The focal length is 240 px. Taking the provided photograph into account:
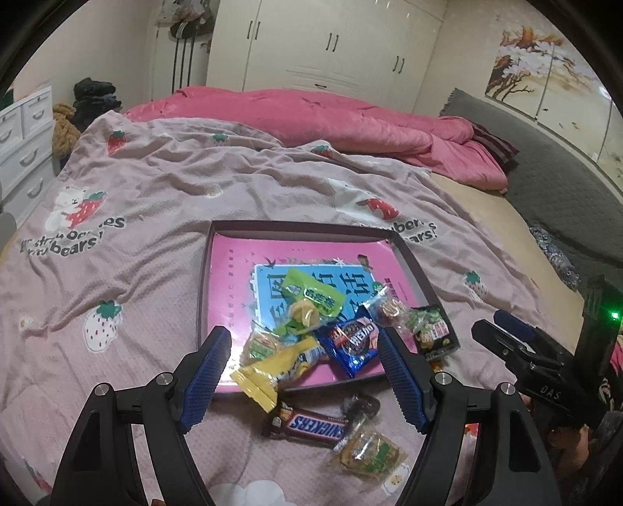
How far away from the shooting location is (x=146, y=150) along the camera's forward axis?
40.5cm

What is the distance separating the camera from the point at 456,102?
56.73 inches

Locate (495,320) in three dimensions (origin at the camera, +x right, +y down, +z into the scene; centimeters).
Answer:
(21.7, 6.2, 20.7)

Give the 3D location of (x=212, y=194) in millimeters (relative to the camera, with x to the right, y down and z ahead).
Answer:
(-165, -125, 385)

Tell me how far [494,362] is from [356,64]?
2781mm

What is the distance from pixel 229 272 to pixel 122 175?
0.333 meters

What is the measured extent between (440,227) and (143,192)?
588 millimetres

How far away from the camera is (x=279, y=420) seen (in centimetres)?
17.6

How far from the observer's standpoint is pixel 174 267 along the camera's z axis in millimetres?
265

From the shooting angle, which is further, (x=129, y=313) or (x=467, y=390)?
(x=129, y=313)

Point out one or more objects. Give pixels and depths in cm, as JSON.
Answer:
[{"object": "green packet", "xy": [315, 296], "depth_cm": 27.1}, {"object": "biscuit packet", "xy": [368, 455], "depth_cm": 15.4}, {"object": "yellow Alpenliebe packet", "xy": [278, 368], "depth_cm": 17.4}, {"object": "green-black pea packet", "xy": [434, 335], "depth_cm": 26.0}, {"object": "shallow dark tray", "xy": [205, 269], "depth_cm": 26.2}, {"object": "blue packet", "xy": [352, 339], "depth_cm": 23.5}]

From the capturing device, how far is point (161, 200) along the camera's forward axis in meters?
0.330

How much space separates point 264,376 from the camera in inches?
6.39

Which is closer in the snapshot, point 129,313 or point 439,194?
point 129,313

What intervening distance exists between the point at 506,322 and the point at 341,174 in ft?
1.414

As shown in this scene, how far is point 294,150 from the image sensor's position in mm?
543

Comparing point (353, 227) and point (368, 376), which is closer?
point (368, 376)

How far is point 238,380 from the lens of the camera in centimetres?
15.6
